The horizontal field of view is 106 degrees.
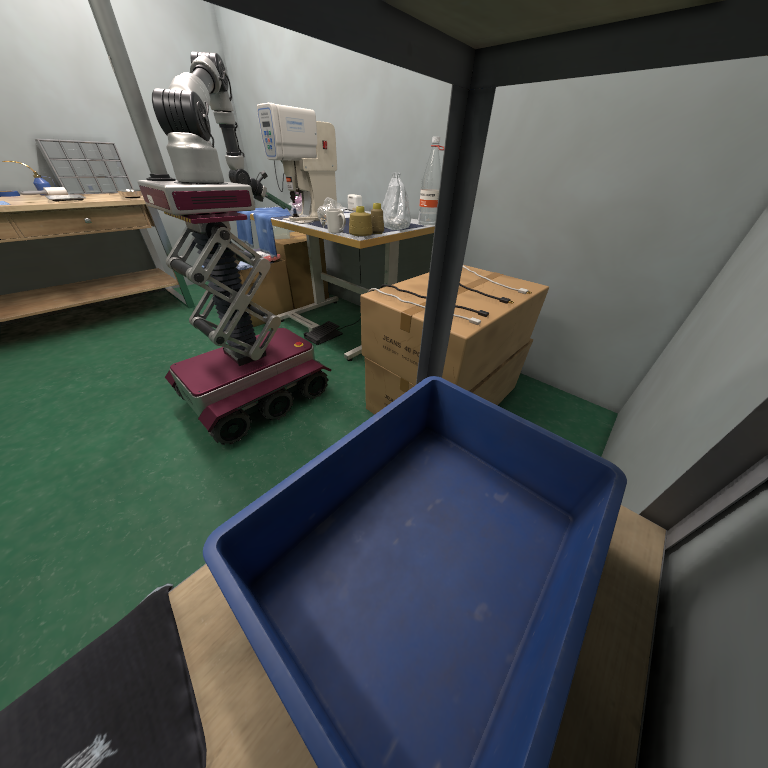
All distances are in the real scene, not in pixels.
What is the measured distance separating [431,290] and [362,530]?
393mm

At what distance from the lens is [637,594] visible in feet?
1.178

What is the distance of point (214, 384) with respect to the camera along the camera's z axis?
1.236m

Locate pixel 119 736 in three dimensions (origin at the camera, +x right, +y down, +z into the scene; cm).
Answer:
(-23.6, 31.5, 25.8)

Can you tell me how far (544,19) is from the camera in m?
0.261

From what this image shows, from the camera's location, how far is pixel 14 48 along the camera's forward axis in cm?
173.9

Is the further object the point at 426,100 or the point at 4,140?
the point at 4,140

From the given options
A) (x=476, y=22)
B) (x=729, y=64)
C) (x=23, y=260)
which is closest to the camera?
(x=476, y=22)

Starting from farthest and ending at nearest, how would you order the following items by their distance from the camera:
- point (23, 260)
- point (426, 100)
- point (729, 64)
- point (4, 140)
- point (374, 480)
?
point (23, 260) > point (4, 140) > point (426, 100) > point (729, 64) > point (374, 480)

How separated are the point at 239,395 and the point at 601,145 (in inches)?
72.59

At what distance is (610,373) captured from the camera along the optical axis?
150.8 centimetres

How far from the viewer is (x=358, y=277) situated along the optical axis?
2476mm

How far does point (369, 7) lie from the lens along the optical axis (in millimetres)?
236

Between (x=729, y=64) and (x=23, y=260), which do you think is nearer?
(x=729, y=64)

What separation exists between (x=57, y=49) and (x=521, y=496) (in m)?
3.545

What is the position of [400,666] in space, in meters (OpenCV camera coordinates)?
(0.017, 0.293, 0.299)

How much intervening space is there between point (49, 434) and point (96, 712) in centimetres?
168.0

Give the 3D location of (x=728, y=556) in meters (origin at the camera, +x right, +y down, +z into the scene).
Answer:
(0.360, 0.180, 0.302)

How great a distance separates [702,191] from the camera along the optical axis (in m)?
1.055

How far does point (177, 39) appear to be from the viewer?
2.186 meters

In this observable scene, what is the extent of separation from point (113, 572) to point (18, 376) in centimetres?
161.8

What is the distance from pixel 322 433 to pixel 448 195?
3.839 feet

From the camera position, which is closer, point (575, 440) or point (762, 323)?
point (762, 323)
